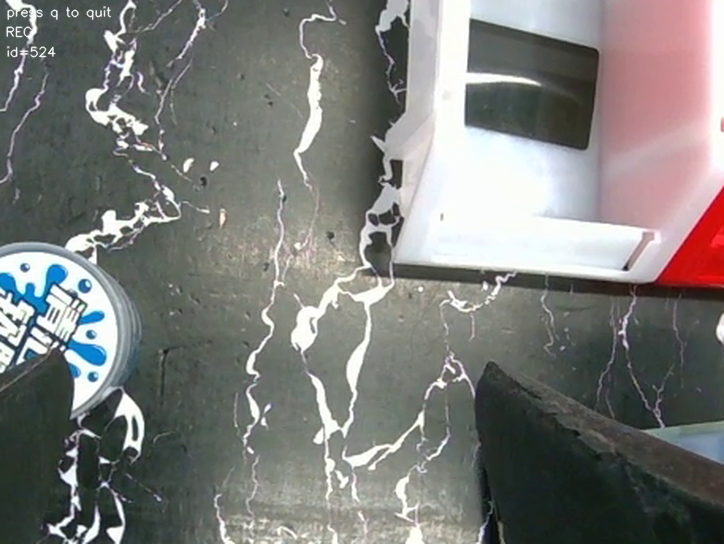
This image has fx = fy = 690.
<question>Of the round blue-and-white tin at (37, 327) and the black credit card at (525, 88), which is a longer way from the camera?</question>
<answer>the black credit card</answer>
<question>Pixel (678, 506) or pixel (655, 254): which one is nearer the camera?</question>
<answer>pixel (678, 506)</answer>
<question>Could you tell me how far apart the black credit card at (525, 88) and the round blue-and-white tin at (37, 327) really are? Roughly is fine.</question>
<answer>approximately 25 cm</answer>
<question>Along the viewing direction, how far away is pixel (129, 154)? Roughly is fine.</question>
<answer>approximately 30 cm</answer>
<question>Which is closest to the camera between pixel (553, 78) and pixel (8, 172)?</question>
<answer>pixel (8, 172)</answer>
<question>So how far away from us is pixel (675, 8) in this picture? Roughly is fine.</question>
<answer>approximately 31 cm</answer>
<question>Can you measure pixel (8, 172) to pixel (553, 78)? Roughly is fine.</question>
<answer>approximately 26 cm</answer>
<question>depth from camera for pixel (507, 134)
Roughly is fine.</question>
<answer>approximately 35 cm</answer>
